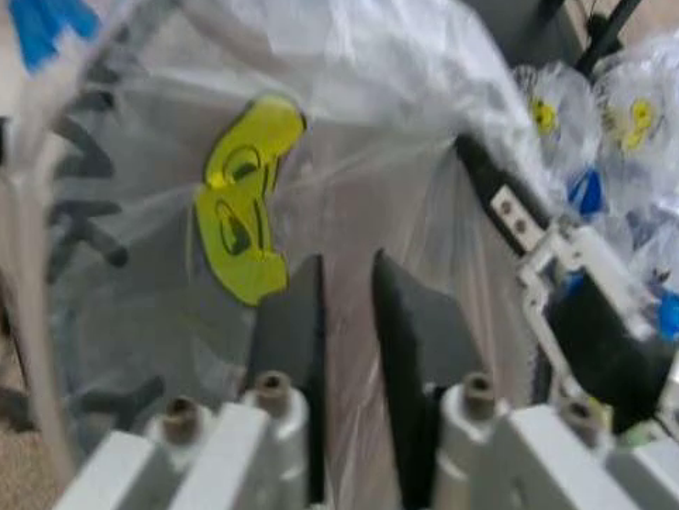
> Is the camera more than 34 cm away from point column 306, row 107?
no
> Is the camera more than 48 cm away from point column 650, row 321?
no
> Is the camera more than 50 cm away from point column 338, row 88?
no
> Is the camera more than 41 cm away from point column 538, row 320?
no
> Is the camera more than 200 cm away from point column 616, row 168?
no
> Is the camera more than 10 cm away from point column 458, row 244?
yes
